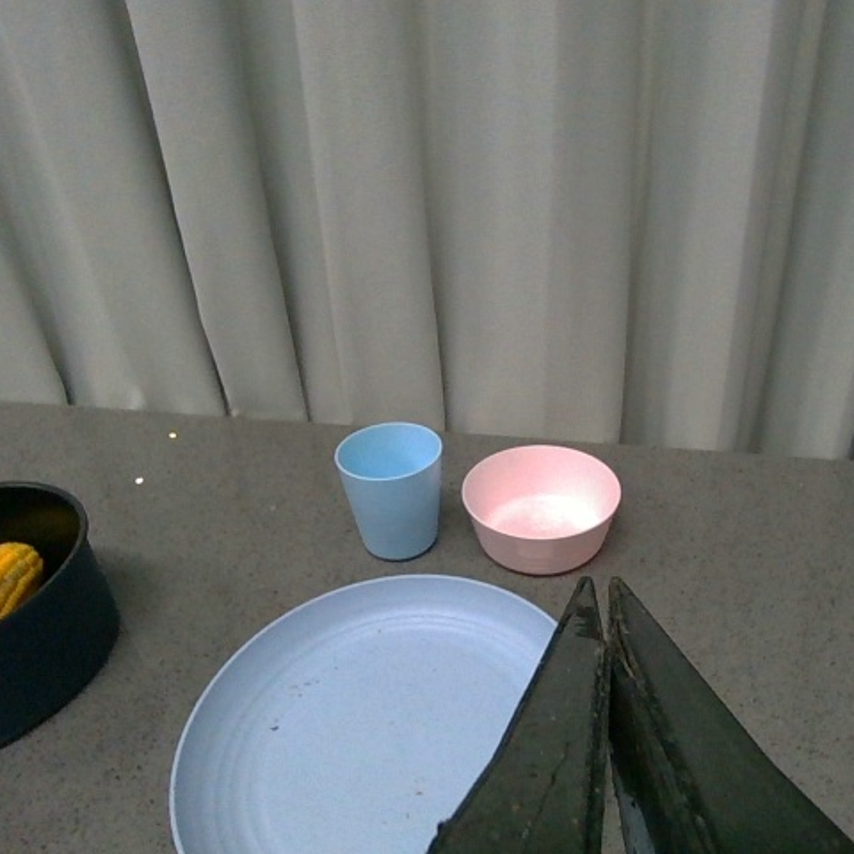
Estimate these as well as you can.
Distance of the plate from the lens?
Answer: 0.413 m
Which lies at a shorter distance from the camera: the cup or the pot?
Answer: the pot
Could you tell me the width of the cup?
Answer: 0.068 m
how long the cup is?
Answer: 0.104 m
